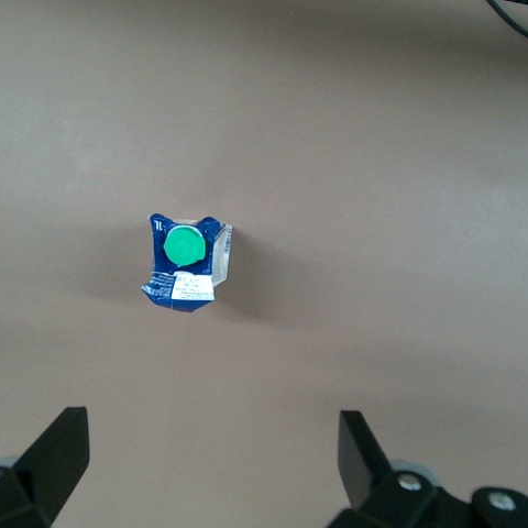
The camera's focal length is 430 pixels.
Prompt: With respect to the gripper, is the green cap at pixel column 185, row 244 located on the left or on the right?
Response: left

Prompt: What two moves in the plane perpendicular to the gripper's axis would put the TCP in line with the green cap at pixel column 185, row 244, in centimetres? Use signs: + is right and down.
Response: [-3.6, -5.5]

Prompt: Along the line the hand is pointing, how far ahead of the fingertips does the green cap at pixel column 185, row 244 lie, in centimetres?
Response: 19.0

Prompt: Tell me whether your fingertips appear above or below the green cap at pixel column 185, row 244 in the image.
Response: below

